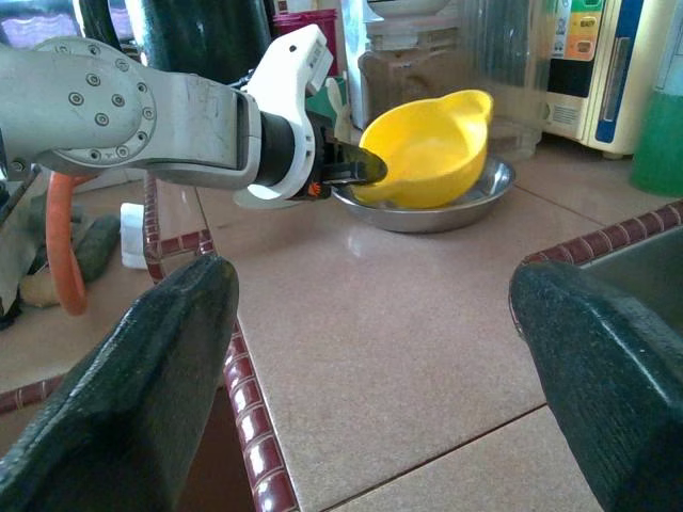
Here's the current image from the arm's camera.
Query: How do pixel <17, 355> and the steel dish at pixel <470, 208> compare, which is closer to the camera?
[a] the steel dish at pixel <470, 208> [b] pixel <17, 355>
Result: [a]
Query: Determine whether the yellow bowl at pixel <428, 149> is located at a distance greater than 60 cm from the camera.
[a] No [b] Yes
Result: [a]
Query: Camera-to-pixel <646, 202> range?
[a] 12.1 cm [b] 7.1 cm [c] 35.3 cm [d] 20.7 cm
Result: [c]
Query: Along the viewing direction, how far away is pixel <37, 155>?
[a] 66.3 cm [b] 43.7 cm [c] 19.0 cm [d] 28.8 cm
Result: [c]
